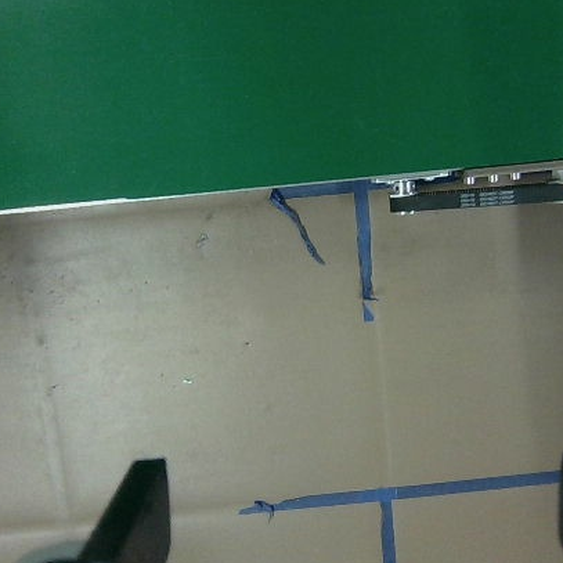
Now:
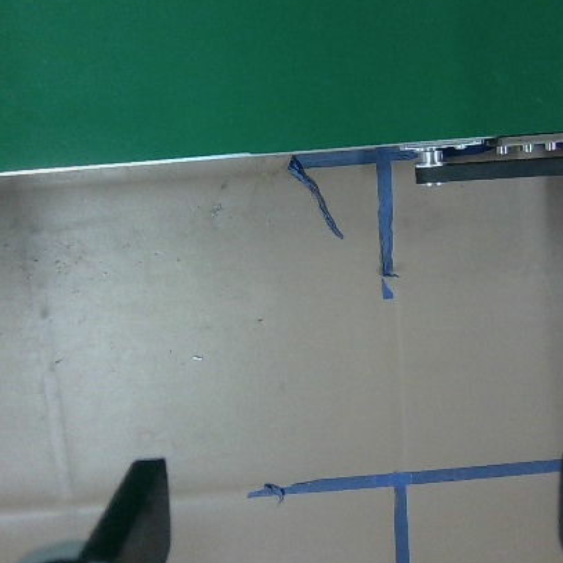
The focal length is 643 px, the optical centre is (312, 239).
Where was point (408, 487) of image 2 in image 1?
[394, 502]
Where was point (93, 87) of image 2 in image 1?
[82, 130]
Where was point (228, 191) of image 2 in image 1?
[214, 221]
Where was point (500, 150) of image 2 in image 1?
[467, 180]
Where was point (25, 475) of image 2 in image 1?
[25, 496]
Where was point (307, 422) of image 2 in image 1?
[294, 441]
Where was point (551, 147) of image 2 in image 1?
[516, 177]
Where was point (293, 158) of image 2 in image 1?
[275, 190]
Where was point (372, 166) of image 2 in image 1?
[350, 196]
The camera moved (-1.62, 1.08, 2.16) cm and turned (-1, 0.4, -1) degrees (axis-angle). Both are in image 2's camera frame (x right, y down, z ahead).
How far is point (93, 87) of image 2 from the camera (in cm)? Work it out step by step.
Match in image 1: (82, 130)
Lens distortion: small
Without the rotation = (82, 130) rotated by (1, -0.4, 1) degrees = (78, 114)
Disparity in y = 114 - 87 = 27 px
Pixels from centre = 114 - 239 = -125 px
Depth = (focal length · move down - pixels from centre · move ahead) / disparity = (643 · 1.08 - (-125) · 2.16) / 27 = (694.44 - (-270)) / 27 = 964.44 / 27 = 35.7 cm
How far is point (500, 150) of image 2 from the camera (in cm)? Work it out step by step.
Match in image 1: (467, 180)
Lens distortion: small
Without the rotation = (467, 180) rotated by (1, -0.4, 1) degrees = (464, 171)
Disparity in x = 464 - 500 = -36 px
Pixels from centre = 464 - 312 = 152 px
Depth = (focal length · move right - pixels from centre · move ahead) / disparity = (643 · (-1.62) - 152 · 2.16) / (-36) = (-1041.66 - 328.32) / (-36) = -1369.98 / (-36) = 38.1 cm
